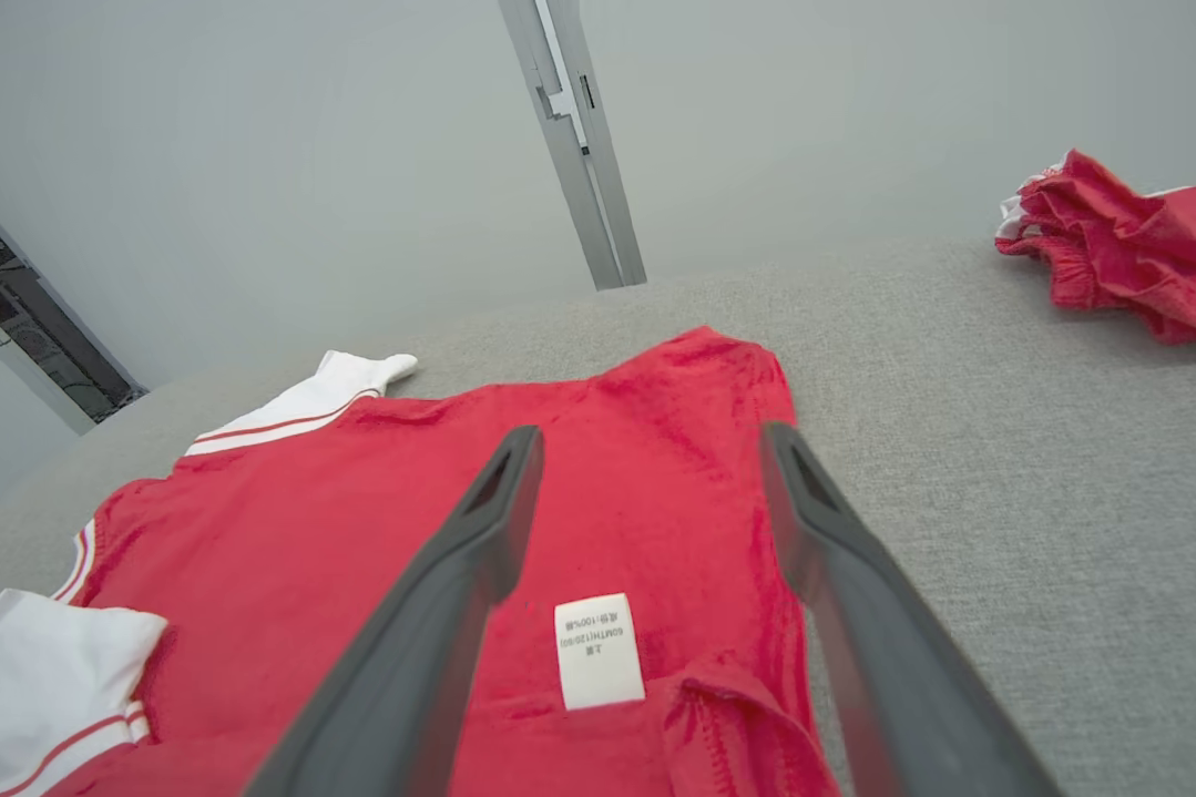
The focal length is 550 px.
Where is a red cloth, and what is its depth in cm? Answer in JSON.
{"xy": [1175, 254], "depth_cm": 22.2}
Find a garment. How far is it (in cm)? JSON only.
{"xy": [365, 521], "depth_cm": 27.7}
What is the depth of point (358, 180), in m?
0.736
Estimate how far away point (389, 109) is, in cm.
67.3
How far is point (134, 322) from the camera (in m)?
0.950
